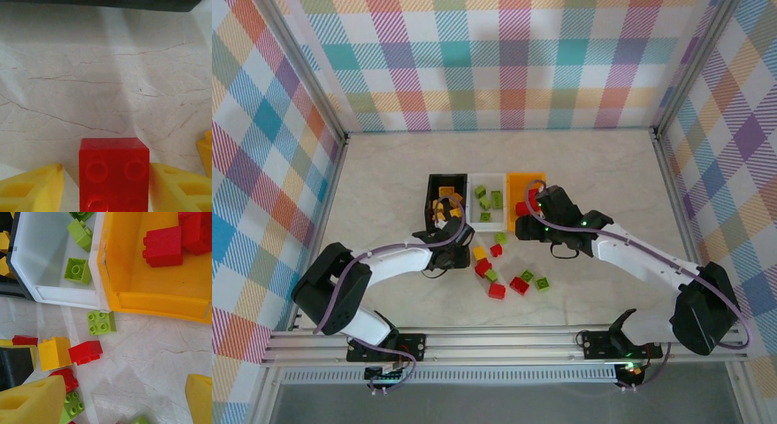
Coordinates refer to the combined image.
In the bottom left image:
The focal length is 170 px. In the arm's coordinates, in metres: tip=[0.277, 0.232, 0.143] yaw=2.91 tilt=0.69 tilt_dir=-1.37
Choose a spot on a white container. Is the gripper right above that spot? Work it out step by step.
White container: at (49, 255)
Spot straight below the gripper: (159, 361)
Error right in the picture ~ -0.148 m
Error up in the picture ~ 0.151 m
Picture right, in the arm's axes = (cos(yaw), sin(yaw)) = (cos(2.91), sin(2.91)) = (-0.973, 0.230)
Picture up, in the arm's axes = (-sin(yaw), cos(yaw)) = (-0.230, -0.973)
Move = error right * picture right + error up * picture up = -0.148 * (-0.973, 0.230) + 0.151 * (-0.230, -0.973) = (0.109, -0.181) m
Target = tip + move = (0.277, 0.232) + (0.109, -0.181) = (0.386, 0.051) m
Length of the move = sqrt(0.109**2 + (-0.181)**2) = 0.211 m
Lined up (within 0.02 m)? 0.211 >= 0.02, so no
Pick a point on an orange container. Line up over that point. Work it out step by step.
Orange container: at (159, 302)
Spot straight below the gripper: (159, 361)
Error right in the picture ~ 0.009 m
Error up in the picture ~ 0.065 m
Picture right, in the arm's axes = (cos(yaw), sin(yaw)) = (cos(2.91), sin(2.91)) = (-0.973, 0.230)
Picture up, in the arm's axes = (-sin(yaw), cos(yaw)) = (-0.230, -0.973)
Move = error right * picture right + error up * picture up = 0.009 * (-0.973, 0.230) + 0.065 * (-0.230, -0.973) = (-0.024, -0.061) m
Target = tip + move = (0.277, 0.232) + (-0.024, -0.061) = (0.253, 0.171) m
Length of the move = sqrt((-0.024)**2 + (-0.061)**2) = 0.066 m
Lined up before moving (within 0.02 m)? 0.066 >= 0.02, so no
